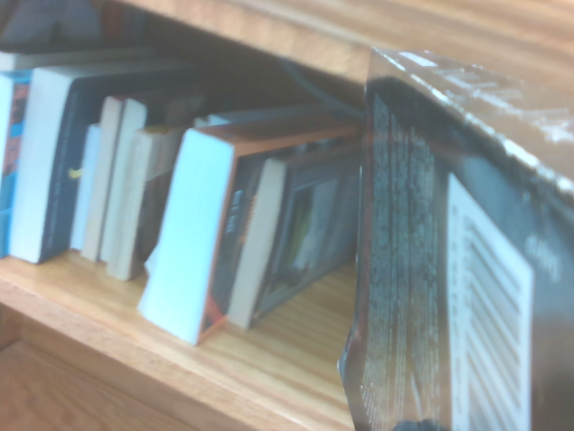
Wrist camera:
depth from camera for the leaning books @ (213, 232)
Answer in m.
0.392 m
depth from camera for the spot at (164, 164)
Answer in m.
0.465 m
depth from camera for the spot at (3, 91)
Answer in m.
0.442 m
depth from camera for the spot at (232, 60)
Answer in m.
0.662 m
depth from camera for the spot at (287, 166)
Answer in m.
0.418 m
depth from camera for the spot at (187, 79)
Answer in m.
0.591 m
